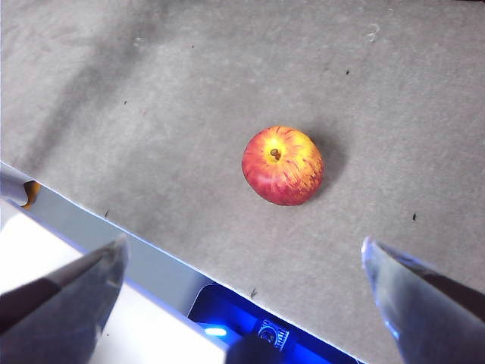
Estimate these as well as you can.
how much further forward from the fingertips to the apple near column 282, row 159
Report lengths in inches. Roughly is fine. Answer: 7 in.
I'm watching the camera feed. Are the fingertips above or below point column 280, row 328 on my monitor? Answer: Above.
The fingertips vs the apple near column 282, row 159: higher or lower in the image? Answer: Lower.
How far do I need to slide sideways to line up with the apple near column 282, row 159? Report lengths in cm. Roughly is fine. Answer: Right: 3 cm.
